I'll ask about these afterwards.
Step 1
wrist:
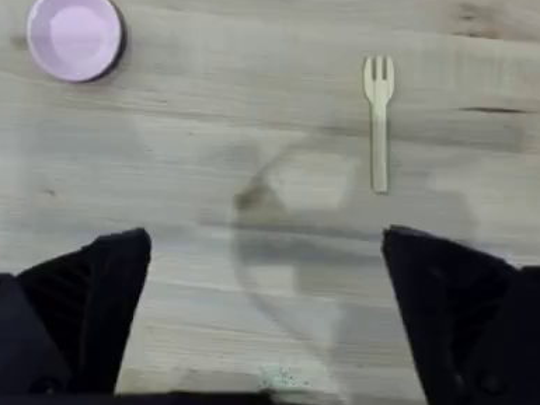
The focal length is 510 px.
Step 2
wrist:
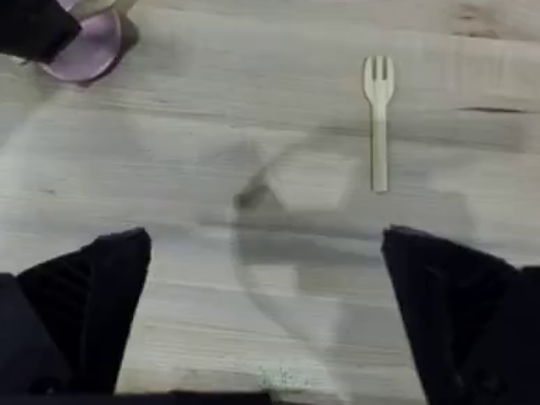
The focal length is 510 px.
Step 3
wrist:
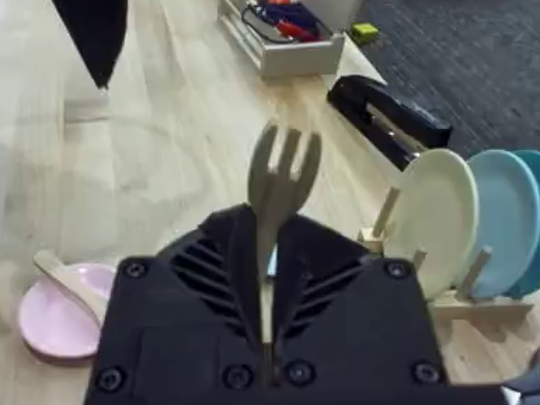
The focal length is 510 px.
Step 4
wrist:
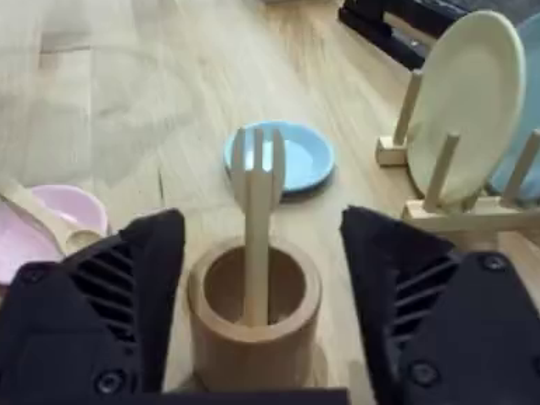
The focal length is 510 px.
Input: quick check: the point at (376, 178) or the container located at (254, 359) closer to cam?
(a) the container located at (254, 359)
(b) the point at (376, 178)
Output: a
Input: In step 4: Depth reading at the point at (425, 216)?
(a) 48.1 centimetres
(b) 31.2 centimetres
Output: b
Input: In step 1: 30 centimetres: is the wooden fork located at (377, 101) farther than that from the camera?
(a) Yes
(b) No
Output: a
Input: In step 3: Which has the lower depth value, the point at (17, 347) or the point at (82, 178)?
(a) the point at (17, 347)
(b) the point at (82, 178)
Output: a
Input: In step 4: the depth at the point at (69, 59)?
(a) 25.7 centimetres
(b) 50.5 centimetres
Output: b
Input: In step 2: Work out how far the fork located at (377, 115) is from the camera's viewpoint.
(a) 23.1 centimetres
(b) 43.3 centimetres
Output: b
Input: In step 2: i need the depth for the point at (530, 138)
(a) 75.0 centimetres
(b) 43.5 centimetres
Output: b
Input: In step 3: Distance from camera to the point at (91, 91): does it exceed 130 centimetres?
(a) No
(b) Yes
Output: a
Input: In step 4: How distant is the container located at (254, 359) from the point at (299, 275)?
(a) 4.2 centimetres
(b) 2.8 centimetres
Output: a
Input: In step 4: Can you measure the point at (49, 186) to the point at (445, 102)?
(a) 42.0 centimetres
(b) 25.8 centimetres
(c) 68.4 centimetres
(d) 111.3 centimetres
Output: b
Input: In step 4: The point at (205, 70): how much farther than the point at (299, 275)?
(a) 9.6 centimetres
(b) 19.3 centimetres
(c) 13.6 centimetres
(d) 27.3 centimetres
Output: d
